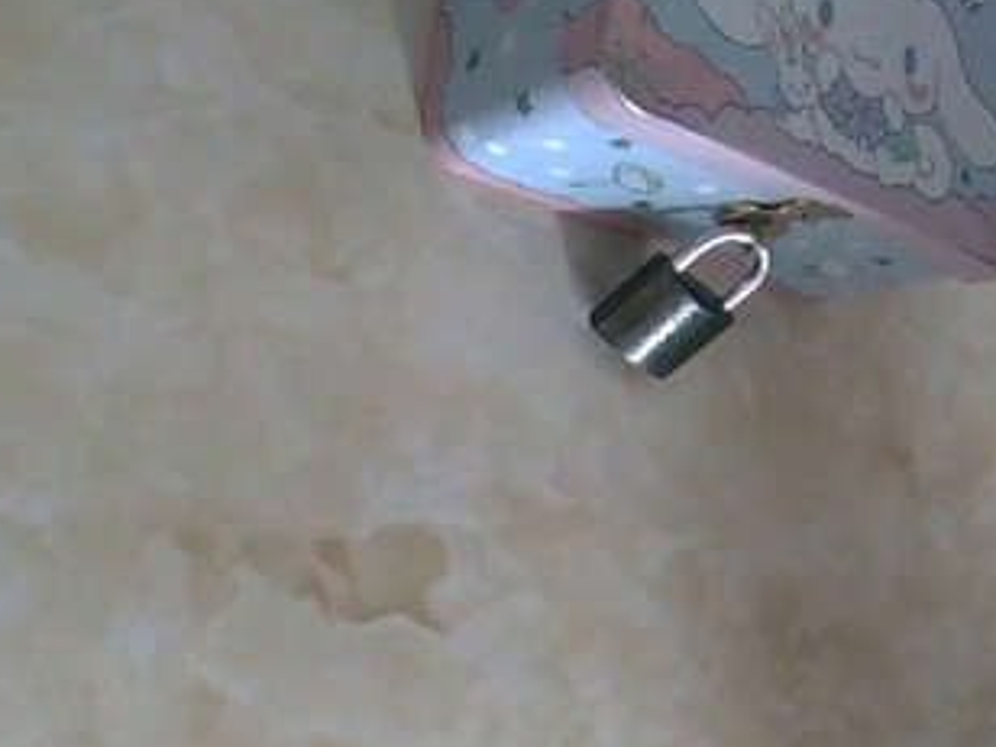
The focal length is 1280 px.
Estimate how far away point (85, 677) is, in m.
0.281
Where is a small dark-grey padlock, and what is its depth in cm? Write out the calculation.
Pixel: (658, 318)
Opposite edges: (622, 351), (756, 234)
Span in pixels = √((756 - 622)² + (351 - 234)²) = 178 px
Physical span ≈ 4.9 cm
Distance from the camera = focal length · physical span / span in pixels = 1280 · 4.9 / 178 = 35.2 cm
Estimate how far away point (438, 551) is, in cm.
33.7
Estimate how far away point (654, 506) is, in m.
0.384
